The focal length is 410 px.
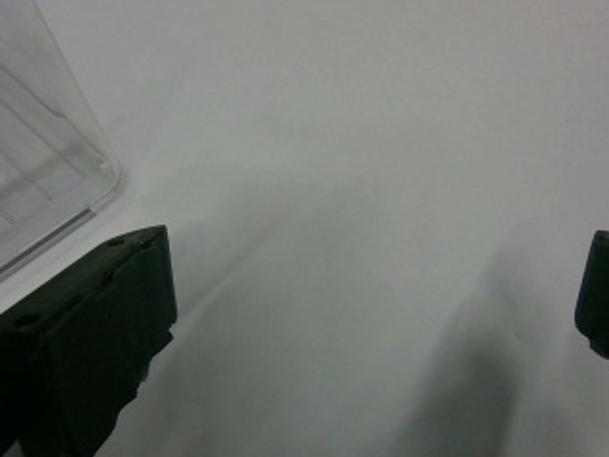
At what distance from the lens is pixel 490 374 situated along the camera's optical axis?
0.105 m

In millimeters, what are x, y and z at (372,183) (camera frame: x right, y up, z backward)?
(22, 14, -132)

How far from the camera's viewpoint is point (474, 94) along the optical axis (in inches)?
6.12

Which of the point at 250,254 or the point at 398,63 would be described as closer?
the point at 250,254

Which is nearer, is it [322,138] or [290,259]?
[290,259]

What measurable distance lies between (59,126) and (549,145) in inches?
6.55

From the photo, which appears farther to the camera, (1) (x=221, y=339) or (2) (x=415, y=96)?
(2) (x=415, y=96)

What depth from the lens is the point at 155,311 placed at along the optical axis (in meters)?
0.080

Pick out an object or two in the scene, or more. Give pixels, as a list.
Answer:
- clear tray (19, 179)

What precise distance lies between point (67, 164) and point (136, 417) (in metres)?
0.076

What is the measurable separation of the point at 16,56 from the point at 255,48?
81 millimetres

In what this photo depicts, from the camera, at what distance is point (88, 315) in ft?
0.211

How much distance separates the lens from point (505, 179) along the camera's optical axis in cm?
13.6

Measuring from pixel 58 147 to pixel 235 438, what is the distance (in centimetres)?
9.9

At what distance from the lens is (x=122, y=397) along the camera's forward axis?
71 millimetres

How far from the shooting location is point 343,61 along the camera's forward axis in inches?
6.24

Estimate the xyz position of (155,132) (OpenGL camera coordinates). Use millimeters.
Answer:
(-47, 31, -136)

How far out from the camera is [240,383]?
0.101m
